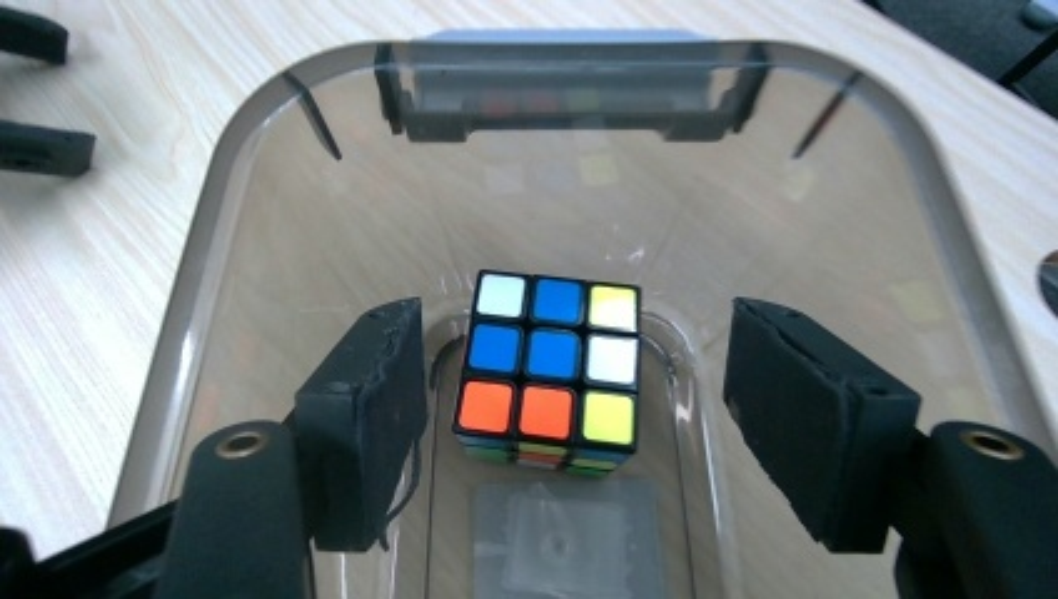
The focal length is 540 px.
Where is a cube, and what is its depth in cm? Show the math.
Pixel: (550, 375)
Opposite edges: (463, 365), (637, 383)
Size in pixels = sqrt((637 - 463)**2 + (383 - 365)**2) = 175 px
Real size ~ 5.4 cm
Depth = focal length * real size / size in pixels = 540 * 5.4 / 175 = 16.7 cm
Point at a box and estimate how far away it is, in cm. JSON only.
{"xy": [198, 325], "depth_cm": 10.5}
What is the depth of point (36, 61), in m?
0.306
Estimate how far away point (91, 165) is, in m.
0.277
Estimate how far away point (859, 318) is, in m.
0.243
